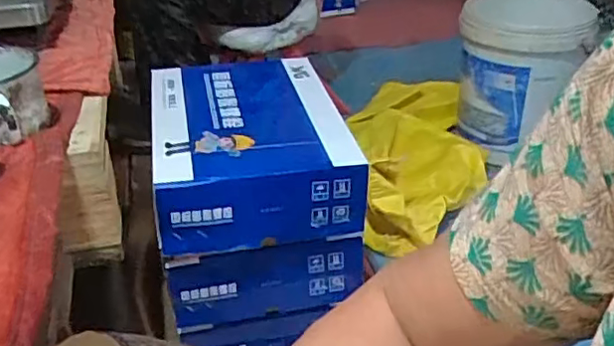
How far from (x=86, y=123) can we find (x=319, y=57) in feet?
4.876

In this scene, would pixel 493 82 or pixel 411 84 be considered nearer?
pixel 493 82

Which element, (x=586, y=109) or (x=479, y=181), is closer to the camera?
(x=586, y=109)

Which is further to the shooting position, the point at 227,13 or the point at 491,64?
the point at 227,13

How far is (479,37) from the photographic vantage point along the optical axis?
56.74 inches

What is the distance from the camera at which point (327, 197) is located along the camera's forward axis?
2.764 ft

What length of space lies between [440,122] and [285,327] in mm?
952

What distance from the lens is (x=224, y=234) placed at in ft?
2.742

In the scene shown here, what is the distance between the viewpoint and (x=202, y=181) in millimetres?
805

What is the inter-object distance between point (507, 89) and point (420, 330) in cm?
122.9

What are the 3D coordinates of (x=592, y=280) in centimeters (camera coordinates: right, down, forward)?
(12.2, 4.6, 26.6)

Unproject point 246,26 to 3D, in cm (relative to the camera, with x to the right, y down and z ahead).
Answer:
(-16.3, -39.7, 166.7)

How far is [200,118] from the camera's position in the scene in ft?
3.057

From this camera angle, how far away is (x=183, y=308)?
2.931 feet

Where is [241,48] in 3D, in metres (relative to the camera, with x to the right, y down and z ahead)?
(-0.182, -0.349, 1.720)

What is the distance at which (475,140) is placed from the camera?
149.2cm

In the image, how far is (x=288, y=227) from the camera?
855 mm

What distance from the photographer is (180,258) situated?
2.780 ft

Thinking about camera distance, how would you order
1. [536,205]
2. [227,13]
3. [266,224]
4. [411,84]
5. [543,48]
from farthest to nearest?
1. [411,84]
2. [227,13]
3. [543,48]
4. [266,224]
5. [536,205]

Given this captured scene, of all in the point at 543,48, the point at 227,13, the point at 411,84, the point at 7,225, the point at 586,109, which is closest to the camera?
the point at 586,109

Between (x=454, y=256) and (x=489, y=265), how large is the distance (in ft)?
0.076

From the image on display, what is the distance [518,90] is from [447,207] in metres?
0.369

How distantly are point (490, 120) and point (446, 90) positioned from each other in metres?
0.370
